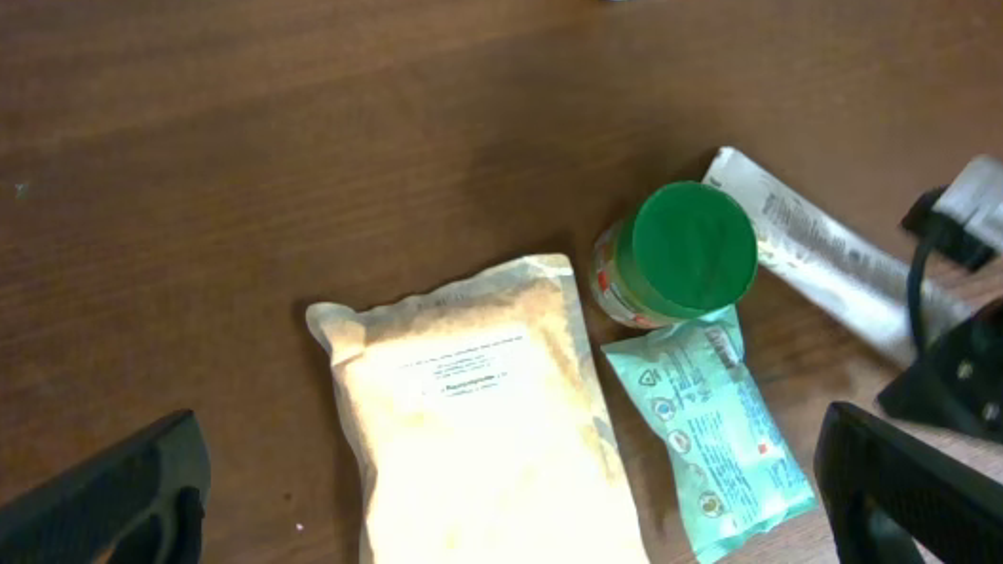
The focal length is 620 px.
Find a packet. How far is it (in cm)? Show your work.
Location: (470, 399)
Edges: (360, 461), (604, 405)
Apparent span = √((604 - 360)² + (461 - 405)²) = 250 px
Actual span ≈ 13.3 cm
Distance = focal length × actual span / apparent span = 620 × 13.3 / 250 = 33.0 cm
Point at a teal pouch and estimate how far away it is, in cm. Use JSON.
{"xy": [745, 490], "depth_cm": 32.1}
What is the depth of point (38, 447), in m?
0.31
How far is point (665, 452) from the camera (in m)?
0.35
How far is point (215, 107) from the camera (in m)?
0.37
